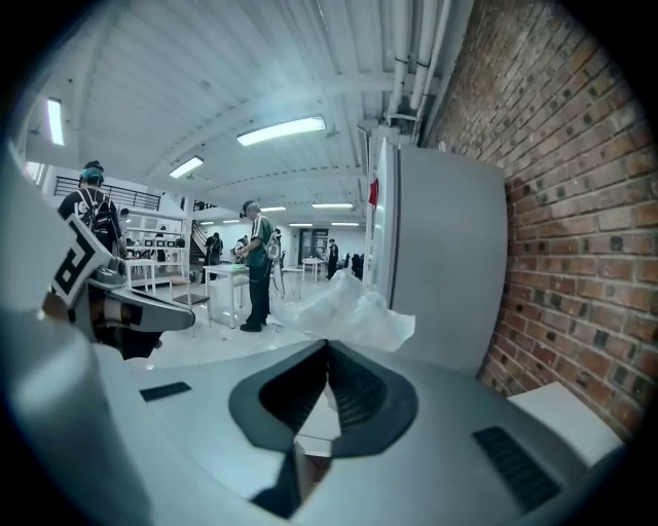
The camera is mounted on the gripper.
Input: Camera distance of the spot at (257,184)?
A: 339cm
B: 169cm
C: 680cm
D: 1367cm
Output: A
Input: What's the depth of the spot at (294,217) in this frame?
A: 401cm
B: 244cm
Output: A
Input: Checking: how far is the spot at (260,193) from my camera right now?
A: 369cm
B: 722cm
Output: A
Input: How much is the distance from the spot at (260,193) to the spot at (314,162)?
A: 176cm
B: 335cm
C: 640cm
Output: A
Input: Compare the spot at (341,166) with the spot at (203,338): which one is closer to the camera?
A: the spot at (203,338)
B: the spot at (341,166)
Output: A
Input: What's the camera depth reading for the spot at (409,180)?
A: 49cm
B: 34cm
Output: A
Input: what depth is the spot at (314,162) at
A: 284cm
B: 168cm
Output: A
